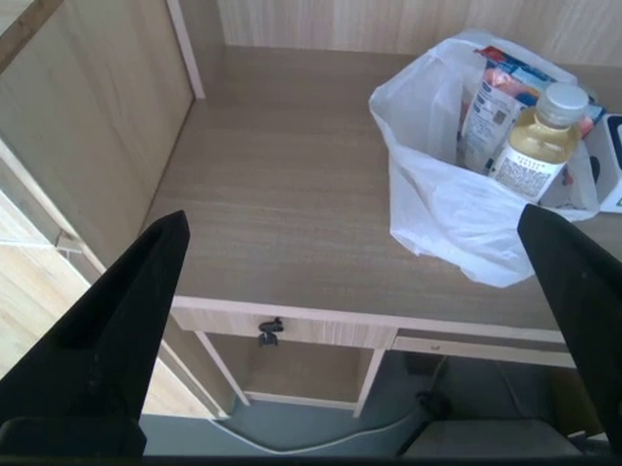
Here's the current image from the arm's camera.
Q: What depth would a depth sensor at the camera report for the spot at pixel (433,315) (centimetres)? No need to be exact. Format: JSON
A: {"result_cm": 44}
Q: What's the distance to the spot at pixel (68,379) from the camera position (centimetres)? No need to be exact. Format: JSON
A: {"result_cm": 8}
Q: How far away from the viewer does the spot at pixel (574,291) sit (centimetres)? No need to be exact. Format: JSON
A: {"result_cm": 10}
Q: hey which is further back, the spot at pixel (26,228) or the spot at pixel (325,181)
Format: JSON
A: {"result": "spot at pixel (325,181)"}
